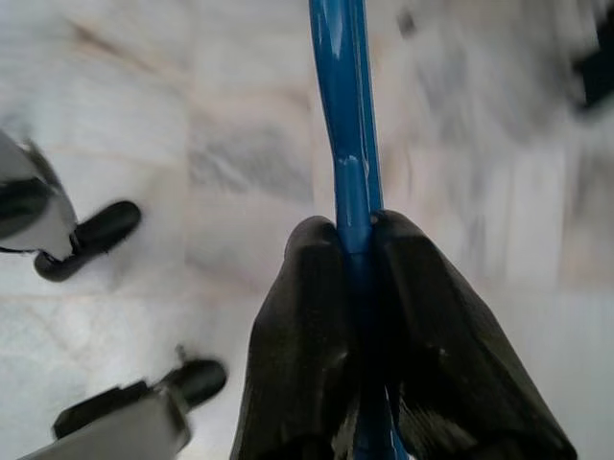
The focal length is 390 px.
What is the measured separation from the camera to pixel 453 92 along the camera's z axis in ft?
2.779

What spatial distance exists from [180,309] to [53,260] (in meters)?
0.215

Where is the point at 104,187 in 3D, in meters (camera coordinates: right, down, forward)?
(-0.375, -0.072, 0.713)

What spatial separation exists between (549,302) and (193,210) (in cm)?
73.4

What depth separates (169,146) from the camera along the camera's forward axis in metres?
0.750

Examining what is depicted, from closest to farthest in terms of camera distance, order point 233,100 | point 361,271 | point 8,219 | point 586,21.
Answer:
point 361,271 → point 8,219 → point 233,100 → point 586,21

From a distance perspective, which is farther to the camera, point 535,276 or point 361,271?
point 535,276

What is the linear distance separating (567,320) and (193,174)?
31.67 inches

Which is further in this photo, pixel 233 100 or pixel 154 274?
pixel 233 100

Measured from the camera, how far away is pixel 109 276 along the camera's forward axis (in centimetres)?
67.6

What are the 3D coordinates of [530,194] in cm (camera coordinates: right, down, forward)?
(47.1, -6.9, 82.6)

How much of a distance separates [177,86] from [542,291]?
85.5 cm

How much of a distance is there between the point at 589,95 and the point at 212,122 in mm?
753

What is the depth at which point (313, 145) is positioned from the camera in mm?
787

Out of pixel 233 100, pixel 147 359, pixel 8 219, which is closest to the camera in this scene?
pixel 8 219

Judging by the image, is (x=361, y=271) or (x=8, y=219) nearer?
(x=361, y=271)

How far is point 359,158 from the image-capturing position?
3.61 inches

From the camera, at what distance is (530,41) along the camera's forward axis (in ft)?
2.912

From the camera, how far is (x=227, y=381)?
2.187ft

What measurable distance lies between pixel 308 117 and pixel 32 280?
584 mm

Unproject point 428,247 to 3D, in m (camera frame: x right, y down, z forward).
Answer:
(0.022, 0.004, 0.073)

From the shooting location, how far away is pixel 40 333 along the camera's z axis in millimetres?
647

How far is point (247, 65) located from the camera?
0.823m
